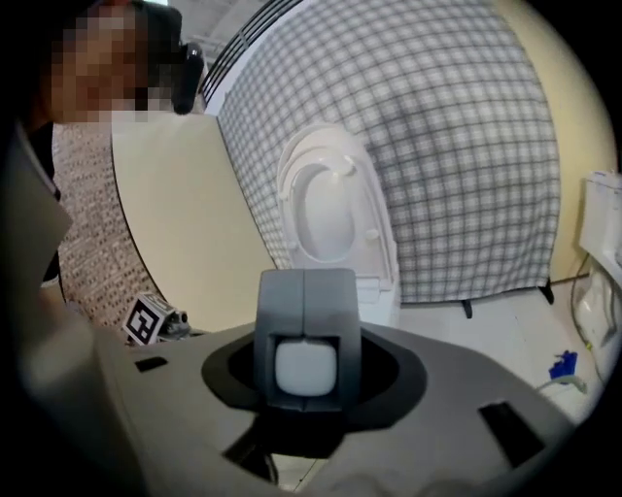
measured depth of the spot at pixel (278, 224): 103.8 cm
more distant: the spot at pixel (330, 127) or the spot at pixel (440, 296): the spot at pixel (440, 296)
Euclidean the spot at pixel (330, 127)–the spot at pixel (440, 296): 89.9 cm
depth of the spot at pixel (340, 211): 47.7 cm
Distance (the spot at pixel (340, 211), the spot at pixel (361, 210)): 10.4 cm
range to the spot at pixel (397, 281): 45.1 cm
